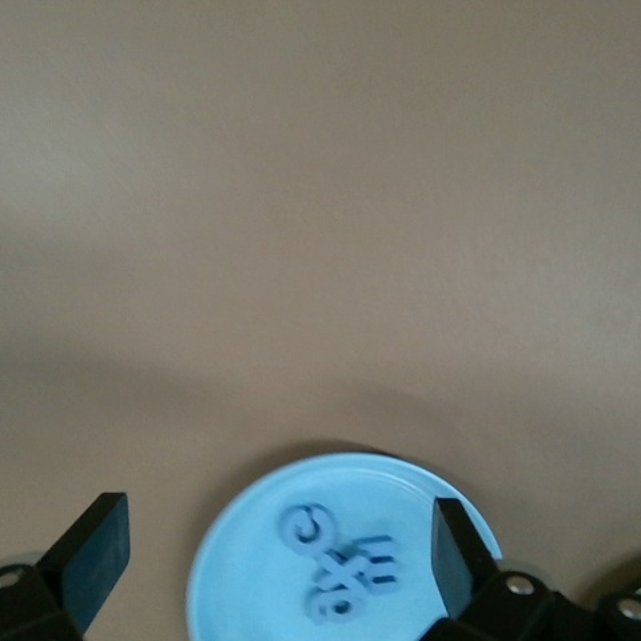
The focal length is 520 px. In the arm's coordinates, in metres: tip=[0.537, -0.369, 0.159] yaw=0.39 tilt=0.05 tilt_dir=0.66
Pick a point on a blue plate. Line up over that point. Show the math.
Blue plate: at (249, 584)
Where the gripper would land: (286, 405)
Offset right in the image ≈ -0.026 m
Offset up in the image ≈ -0.115 m
Image right, in the arm's axes = (cos(yaw), sin(yaw)) = (cos(0.39), sin(0.39)) = (0.925, 0.380)
Image up, in the arm's axes = (-sin(yaw), cos(yaw)) = (-0.380, 0.925)
Move = offset right × image right + offset up × image up = -0.026 × (0.925, 0.380) + (-0.115) × (-0.380, 0.925) = (0.020, -0.116) m
Target = tip + move = (0.537, -0.369) + (0.020, -0.116) = (0.557, -0.485) m
Distance to move = √(0.020² + (-0.116)²) = 0.118 m
Already lined up (within 0.02 m)? 0.118 ≥ 0.02, so no
